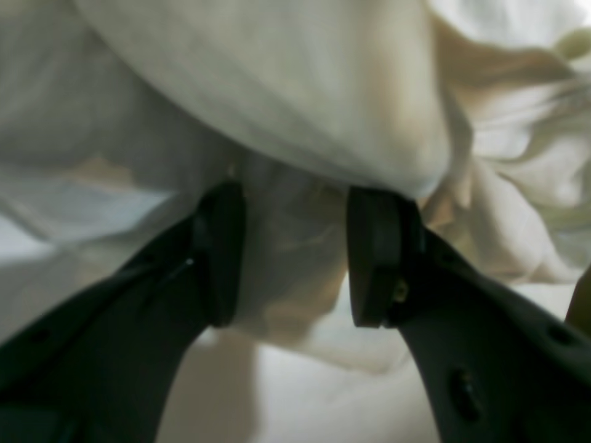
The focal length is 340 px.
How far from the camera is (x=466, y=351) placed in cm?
6.8

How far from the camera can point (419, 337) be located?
0.277ft

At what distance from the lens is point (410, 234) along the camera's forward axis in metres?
0.084

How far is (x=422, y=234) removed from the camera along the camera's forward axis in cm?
8.5

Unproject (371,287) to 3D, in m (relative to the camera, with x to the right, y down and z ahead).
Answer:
(0.019, 0.017, 0.084)

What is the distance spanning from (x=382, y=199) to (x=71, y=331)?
7.3cm

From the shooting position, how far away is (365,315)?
89 mm

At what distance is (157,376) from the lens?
7.8cm

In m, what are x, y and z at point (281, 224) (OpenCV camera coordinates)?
(-0.005, 0.001, 0.116)

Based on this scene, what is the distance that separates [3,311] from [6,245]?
0.056 ft

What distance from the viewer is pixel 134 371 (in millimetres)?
69

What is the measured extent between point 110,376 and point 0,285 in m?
0.050

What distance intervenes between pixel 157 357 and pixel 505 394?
72mm

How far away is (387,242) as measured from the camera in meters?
0.082

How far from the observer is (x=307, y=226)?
0.380ft

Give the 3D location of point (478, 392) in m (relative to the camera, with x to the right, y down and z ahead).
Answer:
(0.036, 0.034, 0.065)

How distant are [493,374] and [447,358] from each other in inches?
0.54

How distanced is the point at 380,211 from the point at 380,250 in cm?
1.1
